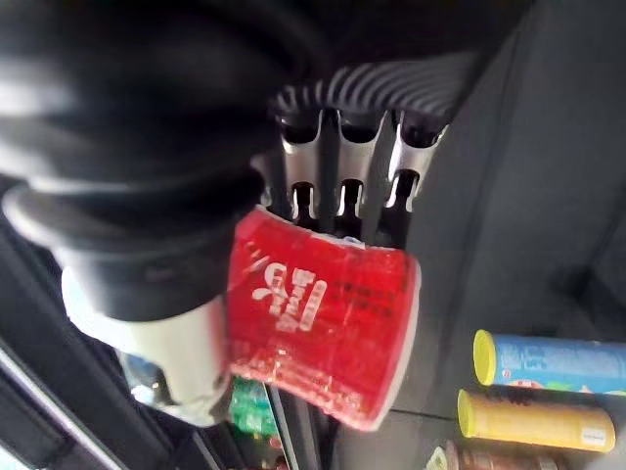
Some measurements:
the point at column 613, row 108 or the point at column 615, row 323 nearer to camera
Reply in plain English.

The point at column 613, row 108 is in front.

the point at column 295, row 318 or the point at column 144, row 329 nearer to camera
Reply in plain English.

The point at column 144, row 329 is in front.

the point at column 586, row 145 or the point at column 194, row 384 nearer to camera
Reply in plain English.

The point at column 194, row 384 is in front.

the depth at the point at column 56, row 143? Answer in cm. Reply in plain English.

About 4.2cm from the camera.

Give the 3D distance separating the point at column 615, row 323 and the point at column 194, row 384. Answer in cm. Reply in plain English.

Estimated: 56.7cm.

The point at column 56, row 143 from the point at column 586, row 145, distance? Answer in cm. Reply in plain English.

It's about 51.6cm.

Can you estimate how far the point at column 295, row 318 is from the point at column 613, row 108? Answer in cm. Reply in plain English.

The distance is about 47.8cm.

